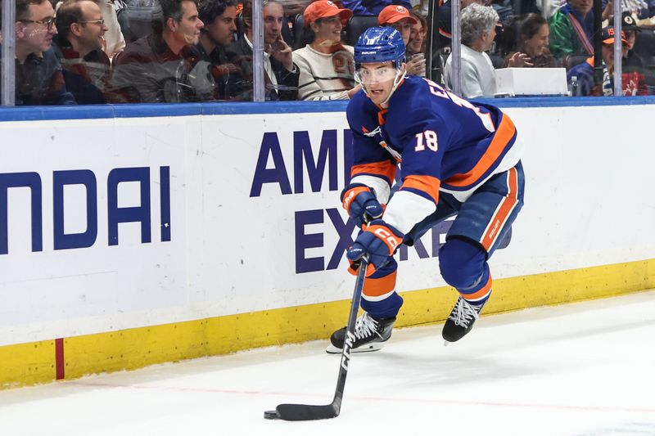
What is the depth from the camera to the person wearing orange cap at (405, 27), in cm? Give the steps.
Edges: (385, 6), (425, 74)
Real size across the view: about 34.9 cm
Apparent size = sqrt((425 - 385)^2 + (74 - 6)^2) = 79 px
Focal length: about 2240 px
Depth = focal length * real size / apparent size = 2240 * 34.9 / 79 = 989.6 cm
